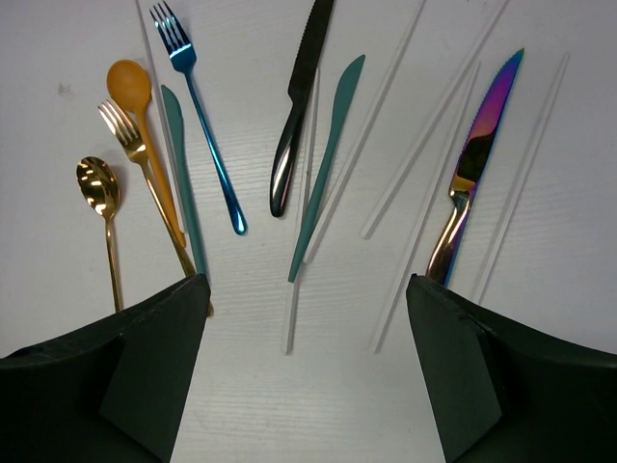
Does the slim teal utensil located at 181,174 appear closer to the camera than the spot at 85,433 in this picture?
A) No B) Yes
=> A
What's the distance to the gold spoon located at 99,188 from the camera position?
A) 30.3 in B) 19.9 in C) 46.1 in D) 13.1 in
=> D
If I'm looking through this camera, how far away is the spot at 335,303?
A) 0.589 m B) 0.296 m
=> B
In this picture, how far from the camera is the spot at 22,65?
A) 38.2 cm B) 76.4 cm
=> A
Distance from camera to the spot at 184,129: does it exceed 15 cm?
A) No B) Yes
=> B
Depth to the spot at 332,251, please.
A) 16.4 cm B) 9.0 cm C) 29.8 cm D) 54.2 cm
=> C
